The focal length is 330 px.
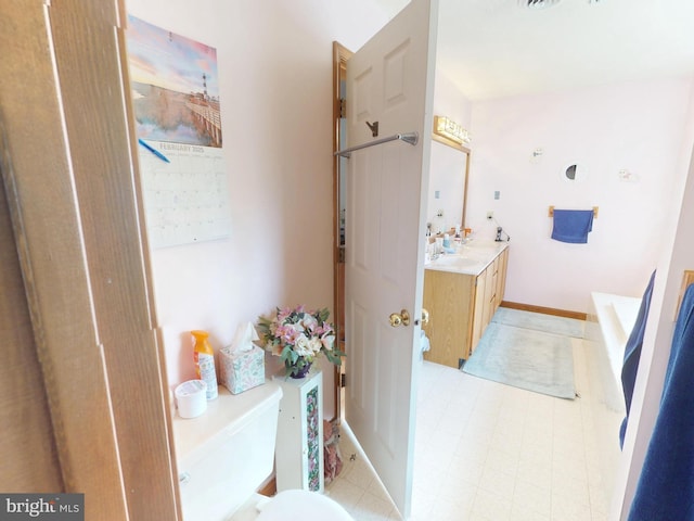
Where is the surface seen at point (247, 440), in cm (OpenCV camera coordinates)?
(-33, 59, 109)

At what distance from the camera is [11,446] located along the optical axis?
22cm

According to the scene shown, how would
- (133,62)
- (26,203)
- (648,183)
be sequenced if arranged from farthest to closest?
(648,183), (133,62), (26,203)

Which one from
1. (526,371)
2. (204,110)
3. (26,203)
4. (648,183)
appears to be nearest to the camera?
(26,203)

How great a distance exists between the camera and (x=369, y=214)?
59.1 inches

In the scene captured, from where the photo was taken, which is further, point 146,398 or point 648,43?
point 648,43

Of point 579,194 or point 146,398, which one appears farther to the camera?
point 579,194

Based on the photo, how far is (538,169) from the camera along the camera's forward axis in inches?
147

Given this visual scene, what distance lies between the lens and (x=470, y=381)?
2.55m

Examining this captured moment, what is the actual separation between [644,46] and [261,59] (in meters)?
2.86

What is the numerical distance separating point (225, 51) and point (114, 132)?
108 cm

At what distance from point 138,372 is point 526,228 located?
4320mm

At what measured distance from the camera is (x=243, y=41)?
1163 mm

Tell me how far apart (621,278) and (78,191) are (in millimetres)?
4543

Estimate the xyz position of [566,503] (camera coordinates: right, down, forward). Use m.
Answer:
(1.03, 1.13, 1.55)

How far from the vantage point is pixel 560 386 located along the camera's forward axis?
2.46 meters

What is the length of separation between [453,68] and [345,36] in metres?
1.67

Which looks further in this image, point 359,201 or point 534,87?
point 534,87

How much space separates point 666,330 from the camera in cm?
84

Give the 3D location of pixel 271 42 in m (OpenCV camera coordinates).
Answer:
(-0.29, -0.83, 1.27)

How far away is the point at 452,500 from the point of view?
1.55 metres

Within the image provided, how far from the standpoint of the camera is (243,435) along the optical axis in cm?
107

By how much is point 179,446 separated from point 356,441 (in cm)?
126
